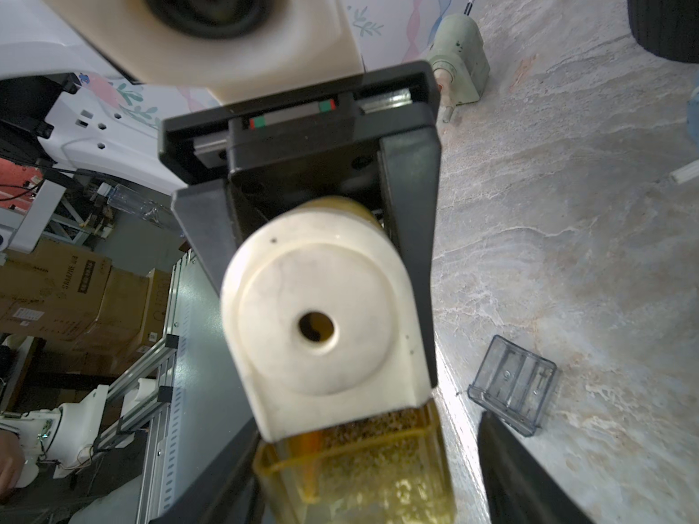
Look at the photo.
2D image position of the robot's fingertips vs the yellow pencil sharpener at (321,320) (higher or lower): lower
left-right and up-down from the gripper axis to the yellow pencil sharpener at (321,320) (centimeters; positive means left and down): 1.4, -4.3
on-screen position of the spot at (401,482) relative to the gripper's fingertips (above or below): below
